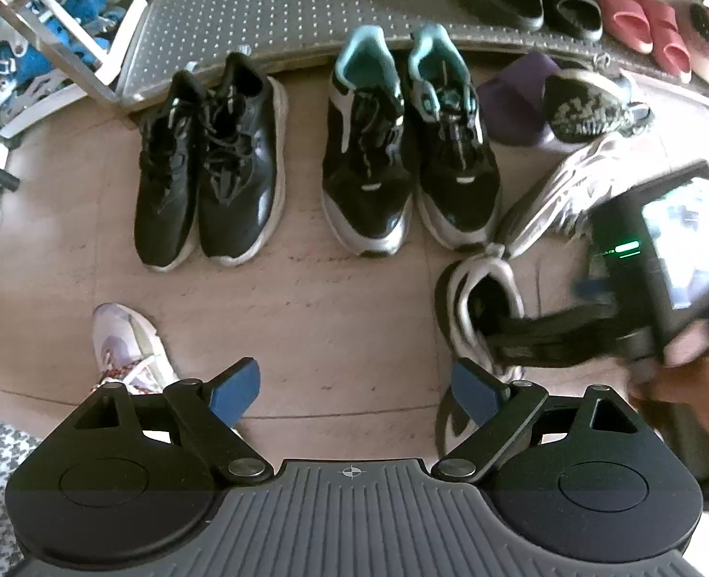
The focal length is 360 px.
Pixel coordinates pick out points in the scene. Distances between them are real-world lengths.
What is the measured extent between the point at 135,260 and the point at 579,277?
0.575 m

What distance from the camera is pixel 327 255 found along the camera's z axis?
15.65 inches

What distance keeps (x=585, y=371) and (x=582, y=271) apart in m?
0.124

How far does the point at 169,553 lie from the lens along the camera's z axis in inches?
1.50

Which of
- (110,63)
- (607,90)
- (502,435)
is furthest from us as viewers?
(110,63)

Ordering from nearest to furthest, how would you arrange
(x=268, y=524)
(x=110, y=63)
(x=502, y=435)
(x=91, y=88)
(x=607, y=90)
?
(x=268, y=524) < (x=502, y=435) < (x=607, y=90) < (x=91, y=88) < (x=110, y=63)

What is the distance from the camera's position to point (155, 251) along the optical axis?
1.209ft

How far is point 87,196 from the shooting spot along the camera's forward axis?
1.426ft

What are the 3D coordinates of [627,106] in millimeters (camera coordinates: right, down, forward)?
(304, -202, 270)

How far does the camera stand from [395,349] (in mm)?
382

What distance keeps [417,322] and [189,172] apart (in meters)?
0.303

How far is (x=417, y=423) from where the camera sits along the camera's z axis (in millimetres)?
370

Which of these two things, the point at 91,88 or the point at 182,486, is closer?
the point at 182,486

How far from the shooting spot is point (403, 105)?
0.313 meters

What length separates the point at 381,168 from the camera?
34.4cm

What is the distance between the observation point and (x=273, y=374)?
15.29 inches

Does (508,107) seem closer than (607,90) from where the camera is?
No

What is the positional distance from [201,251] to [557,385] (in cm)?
46.0

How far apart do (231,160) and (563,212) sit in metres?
0.357

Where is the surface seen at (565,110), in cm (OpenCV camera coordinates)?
(21.6, -18.2, 28.5)

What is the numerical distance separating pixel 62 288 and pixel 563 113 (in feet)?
2.337

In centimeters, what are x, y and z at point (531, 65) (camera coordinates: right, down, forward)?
(22.0, -27.8, 34.1)

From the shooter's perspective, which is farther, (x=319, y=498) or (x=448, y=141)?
(x=448, y=141)
